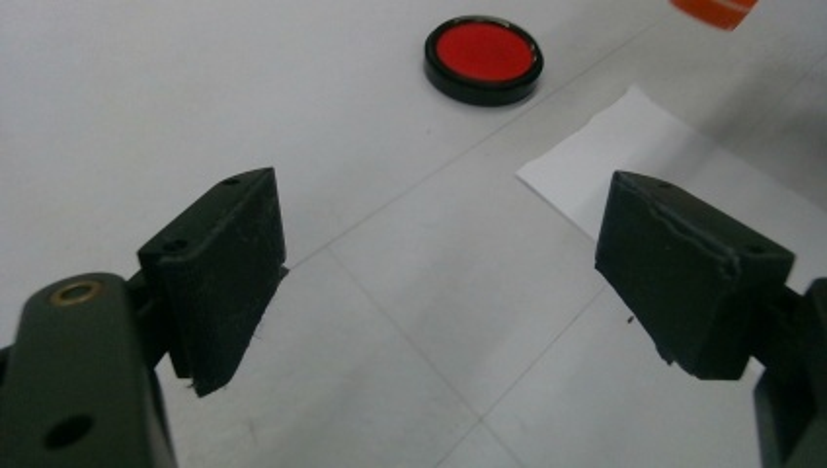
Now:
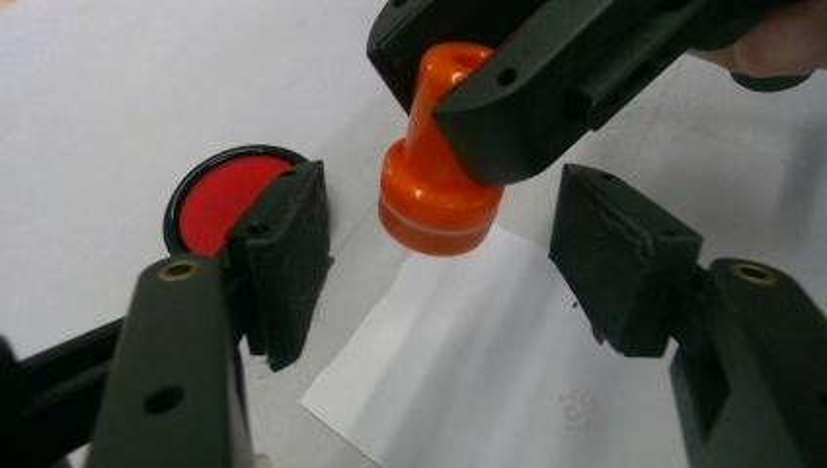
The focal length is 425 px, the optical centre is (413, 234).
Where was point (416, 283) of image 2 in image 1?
[600, 131]
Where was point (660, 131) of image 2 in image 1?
[805, 87]
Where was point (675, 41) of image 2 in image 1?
moved
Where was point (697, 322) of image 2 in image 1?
on the gripper
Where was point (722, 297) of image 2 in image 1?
on the gripper
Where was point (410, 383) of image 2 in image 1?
[593, 184]
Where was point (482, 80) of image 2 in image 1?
moved
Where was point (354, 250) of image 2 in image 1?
[554, 102]
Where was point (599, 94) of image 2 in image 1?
moved
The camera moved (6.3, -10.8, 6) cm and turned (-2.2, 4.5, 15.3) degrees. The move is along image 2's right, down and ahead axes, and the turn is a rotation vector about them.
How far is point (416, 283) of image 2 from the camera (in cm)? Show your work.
Match in image 1: (600, 131)
Lens distortion: small
Without the rotation = (600, 131) rotated by (2.2, -4.5, -15.3) degrees = (529, 76)
Parallax in y = 76 − 283 = -207 px
Pixels from centre = 76 − 234 = -158 px
Depth = (focal length × move down − pixels from centre × move ahead) / parallax = (425 × (-10.8) − (-158) × 6) / (-207) = (-4590 − (-948)) / (-207) = -3642 / (-207) = 17.6 cm
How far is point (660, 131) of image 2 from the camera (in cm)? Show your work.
Match in image 1: (805, 87)
Lens distortion: small
Without the rotation = (805, 87) rotated by (2.2, -4.5, -15.3) degrees = (703, -12)
Parallax in y = -12 − 131 = -143 px
Pixels from centre = -12 − 234 = -246 px
Depth = (focal length × move down − pixels from centre × move ahead) / parallax = (425 × (-10.8) − (-246) × 6) / (-143) = (-4590 − (-1476)) / (-143) = -3114 / (-143) = 21.8 cm
